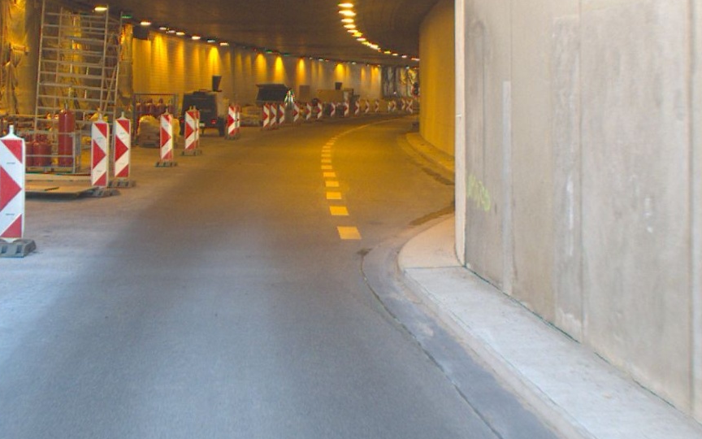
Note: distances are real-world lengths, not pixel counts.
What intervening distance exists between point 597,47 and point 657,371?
6.47 ft

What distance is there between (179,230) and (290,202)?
494cm

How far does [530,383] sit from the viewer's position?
25.1 feet

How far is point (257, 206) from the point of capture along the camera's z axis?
20.1 metres

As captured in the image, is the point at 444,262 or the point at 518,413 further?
the point at 444,262

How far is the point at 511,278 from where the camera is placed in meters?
10.8

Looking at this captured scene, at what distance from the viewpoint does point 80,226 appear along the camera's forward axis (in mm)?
16372

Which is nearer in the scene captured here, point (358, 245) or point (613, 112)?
point (613, 112)

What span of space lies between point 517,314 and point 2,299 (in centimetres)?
411

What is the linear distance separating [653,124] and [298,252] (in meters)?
7.61

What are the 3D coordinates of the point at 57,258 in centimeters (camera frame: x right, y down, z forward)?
(-303, 39, 1340)

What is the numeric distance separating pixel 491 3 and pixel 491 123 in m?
0.98

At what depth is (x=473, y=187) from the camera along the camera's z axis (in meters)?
12.3

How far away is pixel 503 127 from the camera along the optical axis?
432 inches

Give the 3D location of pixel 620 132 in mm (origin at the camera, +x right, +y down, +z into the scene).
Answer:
(1554, -485, 7782)

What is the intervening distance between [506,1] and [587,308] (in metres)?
3.05

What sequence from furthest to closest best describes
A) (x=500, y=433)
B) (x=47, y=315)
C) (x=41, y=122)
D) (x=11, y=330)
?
(x=41, y=122), (x=47, y=315), (x=11, y=330), (x=500, y=433)

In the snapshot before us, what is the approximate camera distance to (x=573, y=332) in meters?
9.01

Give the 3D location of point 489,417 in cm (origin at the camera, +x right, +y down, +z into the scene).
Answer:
(72, 99, 711)

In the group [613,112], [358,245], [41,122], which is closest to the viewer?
[613,112]

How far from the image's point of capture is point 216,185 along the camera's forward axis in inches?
952

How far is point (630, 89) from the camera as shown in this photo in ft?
24.9

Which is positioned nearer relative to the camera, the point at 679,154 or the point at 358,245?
the point at 679,154
